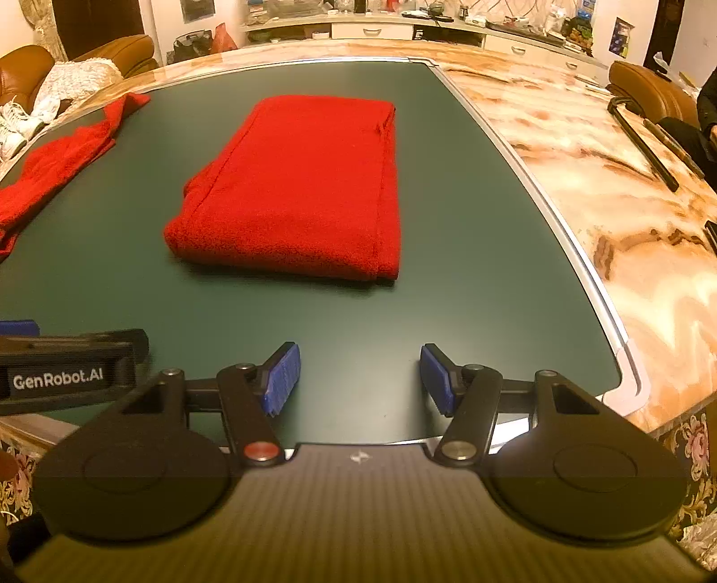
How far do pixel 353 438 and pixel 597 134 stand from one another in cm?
55.3

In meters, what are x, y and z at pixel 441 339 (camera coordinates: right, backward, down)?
(0.045, -0.184, 0.032)

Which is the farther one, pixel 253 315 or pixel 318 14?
pixel 318 14

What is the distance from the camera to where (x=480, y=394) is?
0.081 meters

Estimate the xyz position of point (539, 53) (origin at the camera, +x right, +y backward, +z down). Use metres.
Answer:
(1.082, -1.453, -1.405)

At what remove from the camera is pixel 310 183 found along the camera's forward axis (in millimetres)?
210

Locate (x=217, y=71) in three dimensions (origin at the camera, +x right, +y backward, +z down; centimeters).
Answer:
(-26.0, -46.1, -37.8)

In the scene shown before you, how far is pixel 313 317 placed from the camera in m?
0.191

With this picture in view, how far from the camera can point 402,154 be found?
11.51 inches

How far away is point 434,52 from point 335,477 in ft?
2.470

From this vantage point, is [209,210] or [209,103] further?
[209,103]

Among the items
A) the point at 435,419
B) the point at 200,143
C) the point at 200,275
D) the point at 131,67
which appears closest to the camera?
the point at 435,419

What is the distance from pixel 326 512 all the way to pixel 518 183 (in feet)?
1.007

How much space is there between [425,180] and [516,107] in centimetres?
28.9

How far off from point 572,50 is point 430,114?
2.142 m

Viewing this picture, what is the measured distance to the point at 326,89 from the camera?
1.293 feet

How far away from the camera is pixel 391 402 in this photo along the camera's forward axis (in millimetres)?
162

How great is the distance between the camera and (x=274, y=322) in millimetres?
188

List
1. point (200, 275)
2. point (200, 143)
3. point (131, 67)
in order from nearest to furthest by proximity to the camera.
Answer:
point (200, 275) → point (200, 143) → point (131, 67)

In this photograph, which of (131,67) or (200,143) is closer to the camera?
(200,143)

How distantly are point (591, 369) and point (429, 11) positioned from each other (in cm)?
214.0

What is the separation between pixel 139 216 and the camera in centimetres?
24.5

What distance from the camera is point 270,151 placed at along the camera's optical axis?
0.228m
